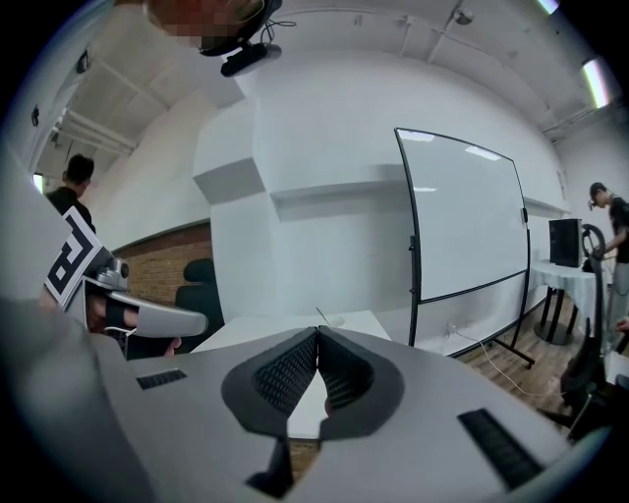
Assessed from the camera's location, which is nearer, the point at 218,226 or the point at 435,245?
the point at 435,245

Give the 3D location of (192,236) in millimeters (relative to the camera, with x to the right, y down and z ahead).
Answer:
(-1023, -123, 1002)

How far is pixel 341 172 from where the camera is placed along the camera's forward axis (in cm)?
77.8

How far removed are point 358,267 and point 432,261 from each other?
1.448 ft

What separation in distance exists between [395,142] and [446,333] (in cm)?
147.9

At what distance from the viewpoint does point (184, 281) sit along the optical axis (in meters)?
1.028

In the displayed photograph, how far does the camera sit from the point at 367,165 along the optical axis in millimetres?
769

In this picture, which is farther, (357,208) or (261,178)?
(357,208)

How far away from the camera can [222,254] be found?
80.1 cm

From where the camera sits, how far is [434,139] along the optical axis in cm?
58.3

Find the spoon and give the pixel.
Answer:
(320, 313)

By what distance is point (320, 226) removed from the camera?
0.940 metres

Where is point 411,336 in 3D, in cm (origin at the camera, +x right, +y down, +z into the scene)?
(44.8, 40.7, 58.5)

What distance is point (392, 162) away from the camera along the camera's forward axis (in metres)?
0.760

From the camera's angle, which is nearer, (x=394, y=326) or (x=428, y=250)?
(x=428, y=250)

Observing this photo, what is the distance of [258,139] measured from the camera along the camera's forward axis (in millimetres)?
677

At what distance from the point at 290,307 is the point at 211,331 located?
1.844 feet

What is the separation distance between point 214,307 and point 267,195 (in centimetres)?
79.3

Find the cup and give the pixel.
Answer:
(338, 321)
